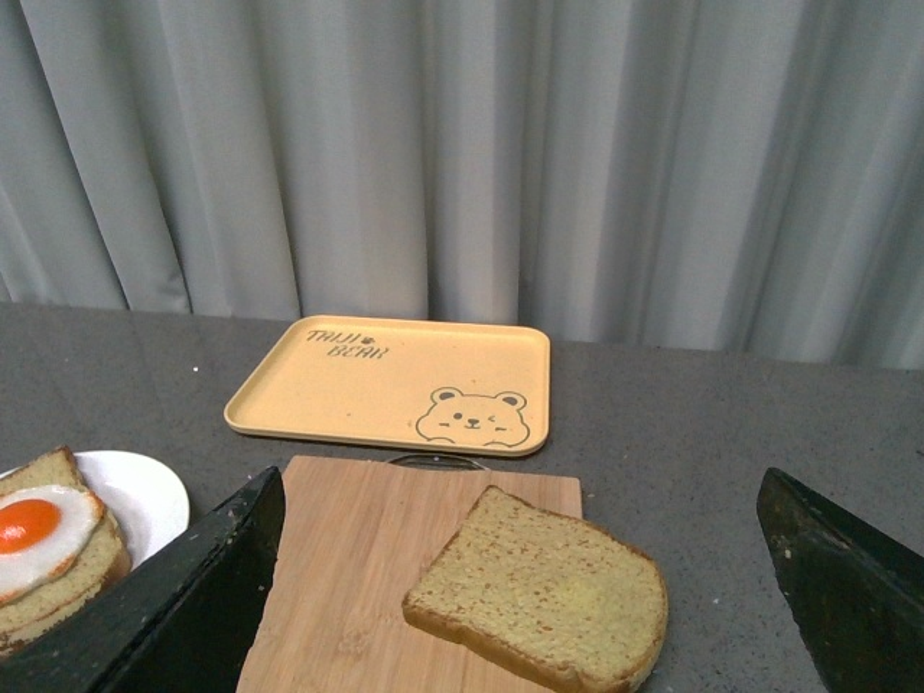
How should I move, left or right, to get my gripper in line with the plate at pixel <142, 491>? left
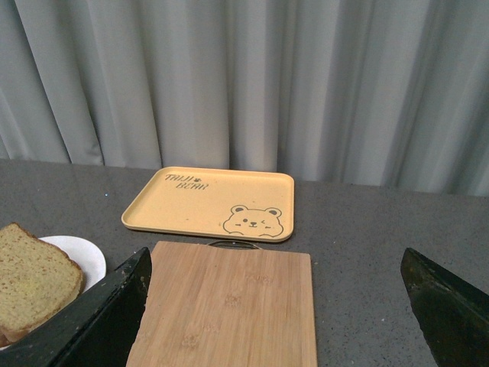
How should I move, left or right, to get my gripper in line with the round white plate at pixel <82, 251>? left
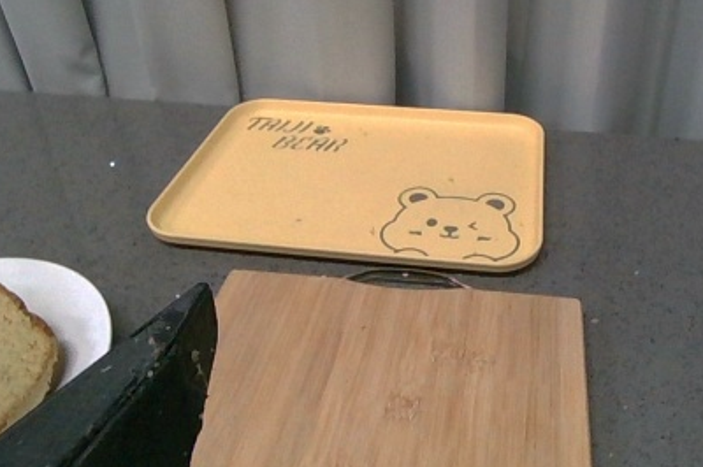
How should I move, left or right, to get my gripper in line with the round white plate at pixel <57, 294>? left
